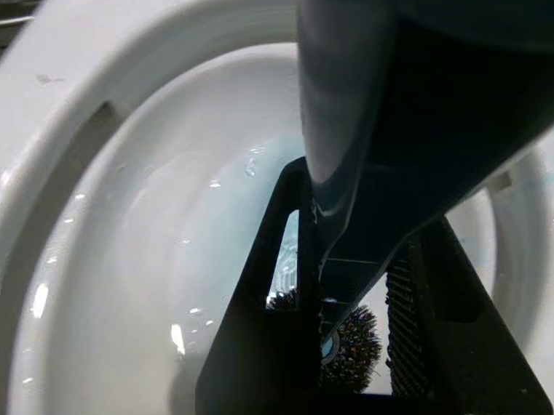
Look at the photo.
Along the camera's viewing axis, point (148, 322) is 34.9 cm out.
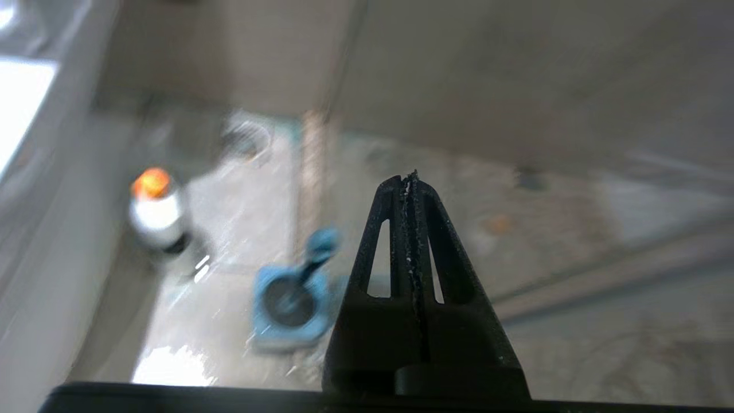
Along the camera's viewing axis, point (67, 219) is 48.3 cm out.
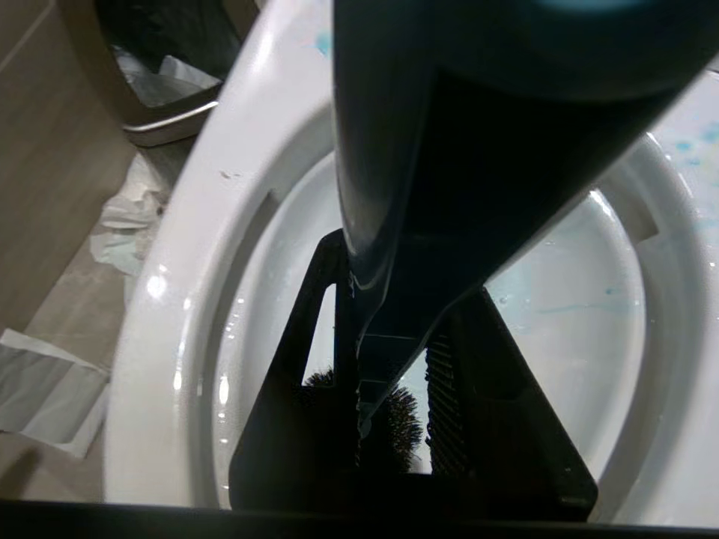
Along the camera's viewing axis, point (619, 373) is 34.5 cm out.
